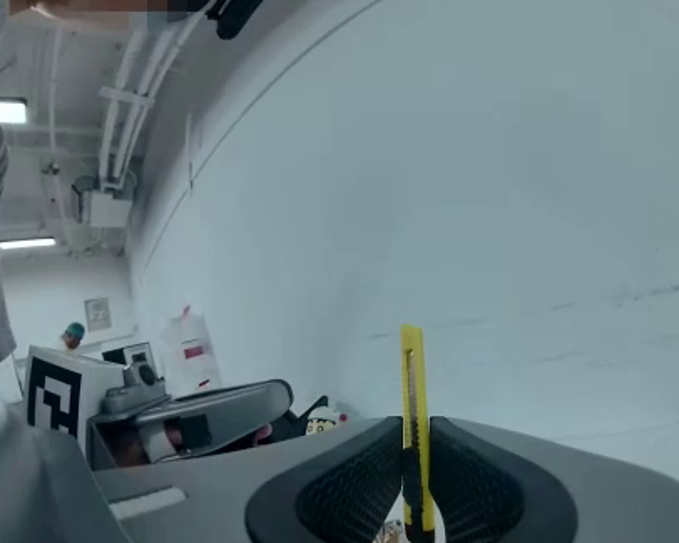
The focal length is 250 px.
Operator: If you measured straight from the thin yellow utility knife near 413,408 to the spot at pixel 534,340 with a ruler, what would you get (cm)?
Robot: 48.2 centimetres
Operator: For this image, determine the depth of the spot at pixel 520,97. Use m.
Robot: 0.404 metres
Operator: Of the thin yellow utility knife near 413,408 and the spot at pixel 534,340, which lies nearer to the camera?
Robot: the thin yellow utility knife near 413,408
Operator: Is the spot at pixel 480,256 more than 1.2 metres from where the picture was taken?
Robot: no
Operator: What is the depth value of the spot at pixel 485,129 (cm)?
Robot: 46.5 centimetres
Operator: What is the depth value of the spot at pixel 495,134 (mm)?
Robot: 451 millimetres
